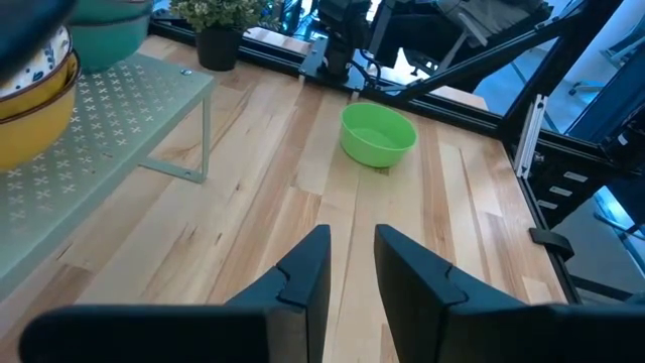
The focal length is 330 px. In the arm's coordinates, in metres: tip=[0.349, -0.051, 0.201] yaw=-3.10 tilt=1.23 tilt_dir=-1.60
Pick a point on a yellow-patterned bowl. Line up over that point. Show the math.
Yellow-patterned bowl: at (25, 99)
Spot straight below the gripper: below the picture
Offset right in the picture: about -0.142 m
Offset up in the picture: about 0.059 m
Picture right, in the arm's axes = (cos(yaw), sin(yaw)) = (cos(-3.10), sin(-3.10)) = (-0.999, -0.042)
Picture up, in the arm's axes = (-sin(yaw), cos(yaw)) = (0.042, -0.999)
Move = offset right * picture right + offset up * picture up = -0.142 * (-0.999, -0.042) + 0.059 * (0.042, -0.999) = (0.144, -0.053) m
New position = tip + move = (0.349, -0.051) + (0.144, -0.053) = (0.493, -0.104) m
Distance to move = sqrt(0.144^2 + (-0.053)^2) = 0.153 m
Lined up before moving (within 0.02 m)? 0.153 >= 0.02, so no
